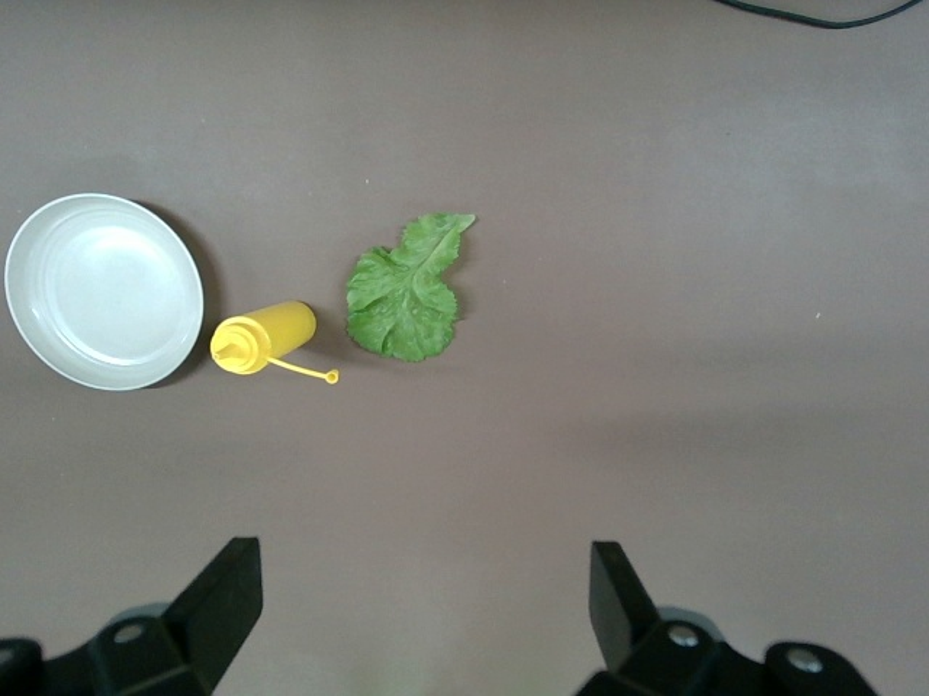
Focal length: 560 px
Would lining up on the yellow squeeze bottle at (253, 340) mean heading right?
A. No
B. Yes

A

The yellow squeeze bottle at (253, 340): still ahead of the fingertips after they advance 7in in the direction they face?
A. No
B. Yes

B

